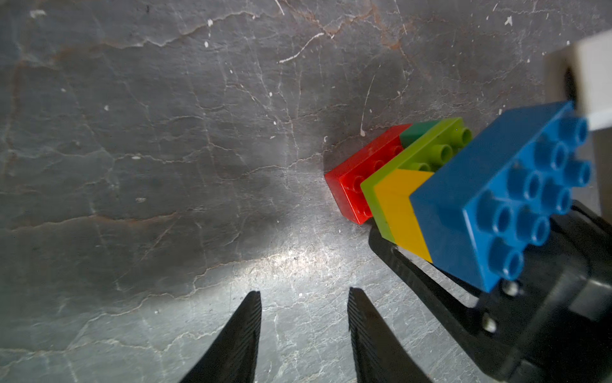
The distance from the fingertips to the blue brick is 77 mm.
